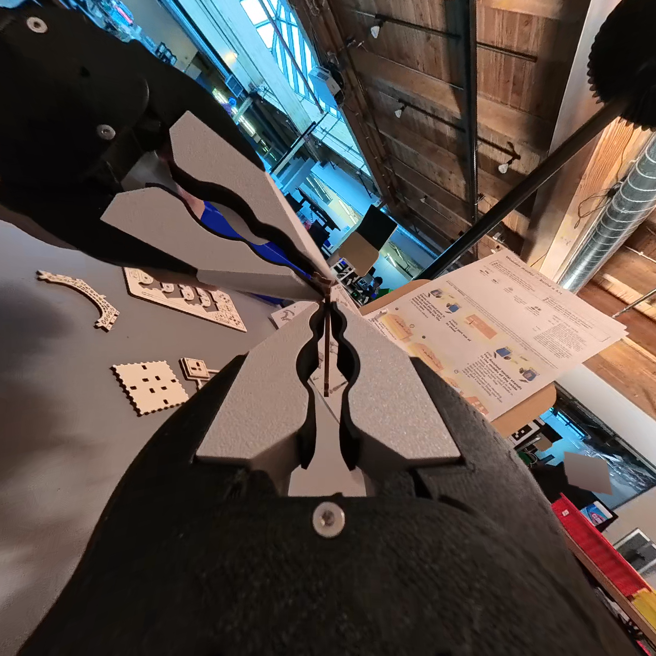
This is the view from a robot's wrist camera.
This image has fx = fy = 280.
Operator: What depth would a depth sensor at the camera report for the spot at pixel (x=586, y=101), in inches? Number only.
Robot: 63.1
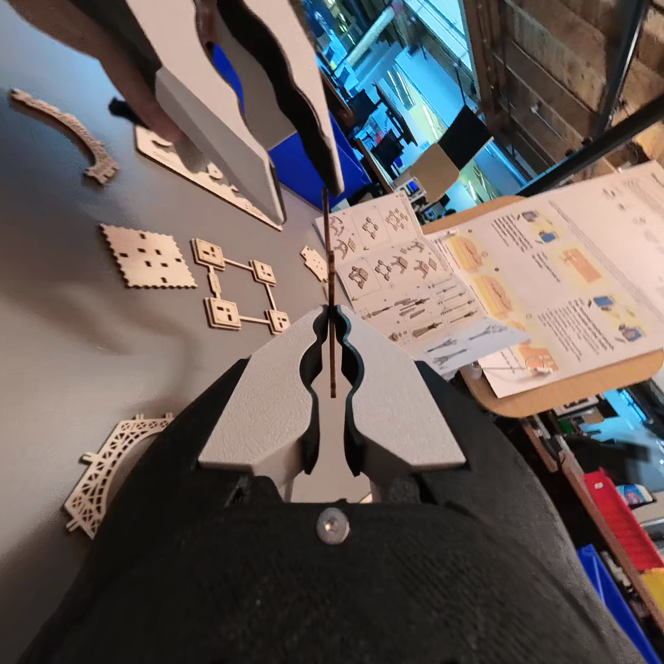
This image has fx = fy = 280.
Operator: What depth would a depth sensor at the camera report for the spot at pixel (x=439, y=9), in inches? Number only.
Robot: 181.4
